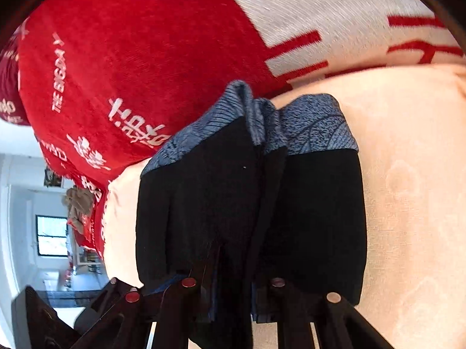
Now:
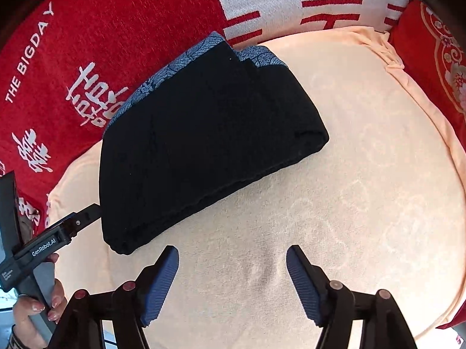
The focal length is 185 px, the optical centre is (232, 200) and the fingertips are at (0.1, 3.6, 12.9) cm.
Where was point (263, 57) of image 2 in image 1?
[319, 129]
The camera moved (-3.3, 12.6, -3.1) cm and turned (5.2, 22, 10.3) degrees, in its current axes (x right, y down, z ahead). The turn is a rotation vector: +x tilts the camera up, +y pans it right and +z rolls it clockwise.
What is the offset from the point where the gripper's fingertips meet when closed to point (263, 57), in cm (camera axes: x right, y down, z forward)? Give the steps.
Match in image 1: (319, 129)
Lens distortion: too large to triangulate
Depth ≈ 17.1 cm
Right of the camera ≈ 3.8 cm
Down from the camera ≈ -17.4 cm
From the fingertips = (right, down, depth) − fingertips = (3.8, -17.4, 17.1) − (0.1, 3.6, 12.9) = (3.7, -21.0, 4.2) cm
Is that point where the fingertips would close? no
